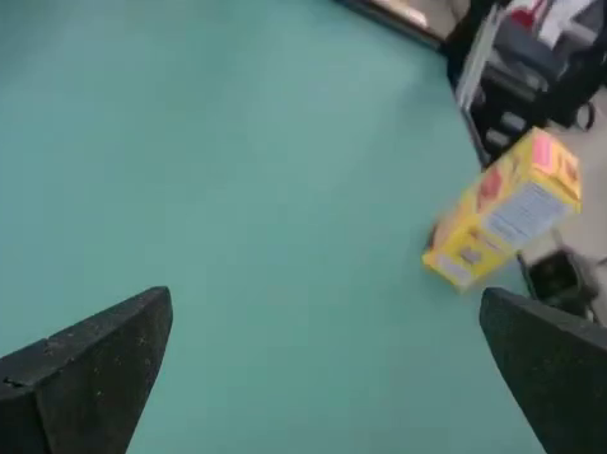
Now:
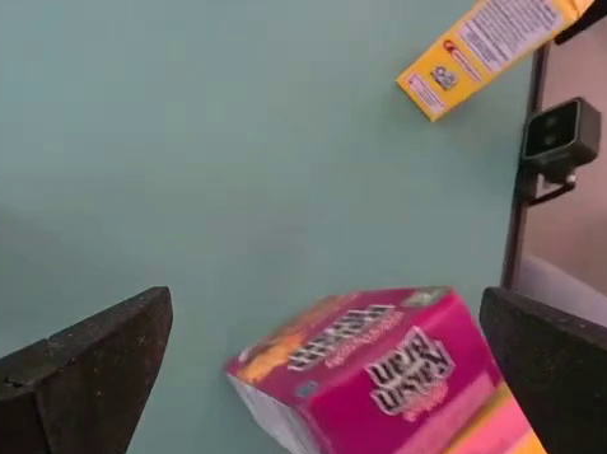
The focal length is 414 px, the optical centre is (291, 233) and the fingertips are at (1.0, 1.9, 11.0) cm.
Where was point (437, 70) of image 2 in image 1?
[463, 250]
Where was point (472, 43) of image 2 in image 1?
[496, 229]
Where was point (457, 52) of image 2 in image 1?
[482, 236]
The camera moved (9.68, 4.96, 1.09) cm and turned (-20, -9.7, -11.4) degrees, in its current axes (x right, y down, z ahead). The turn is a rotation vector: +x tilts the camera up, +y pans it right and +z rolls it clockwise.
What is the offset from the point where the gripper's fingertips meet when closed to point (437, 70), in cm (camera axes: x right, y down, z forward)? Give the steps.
Match in image 1: (463, 250)
Lens distortion: small
Corrected for the turn = (463, 250) rotated by (20, 9.7, 11.4) degrees = (568, 144)
Parallax in x = 568 − 437 = 131 px
Pixels from centre = 568 − 291 = 277 px
Depth = (focal length × move right − pixels from centre × move ahead) / parallax = (414 × 9.68 − 277 × 1.09) / 131 = (4007.52 − 301.93) / 131 = 3705.59 / 131 = 28.3 cm
Right of the camera = (x − centre x) × depth / focal length = (437 − 291) × 28.3 / 414 = 10.0 cm
Down from the camera = (y − centre y) × depth / focal length = (70 − 233) × 28.3 / 414 = -11.1 cm
From the fingertips = (right, down, depth) − fingertips = (10.0, -11.1, 28.3) − (1.0, 1.9, 11.0) = (9.0, -13.0, 17.3) cm
Would closing now pinch that exact spot? no
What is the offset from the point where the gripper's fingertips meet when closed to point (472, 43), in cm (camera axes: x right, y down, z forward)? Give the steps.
Match in image 1: (496, 229)
Lens distortion: small
Corrected for the turn = (496, 229) rotated by (20, 9.7, 11.4) degrees = (618, 127)
Parallax in x = 618 − 472 = 146 px
Pixels from centre = 618 − 291 = 327 px
Depth = (focal length × move right − pixels from centre × move ahead) / parallax = (414 × 9.68 − 327 × 1.09) / 146 = (4007.52 − 356.43) / 146 = 3651.09 / 146 = 25.0 cm
Right of the camera ≈ 11.1 cm
Down from the camera ≈ -11.6 cm
From the fingertips = (right, down, depth) − fingertips = (11.1, -11.6, 25.0) − (1.0, 1.9, 11.0) = (10.1, -13.5, 14.0) cm
Would closing now pinch that exact spot? no
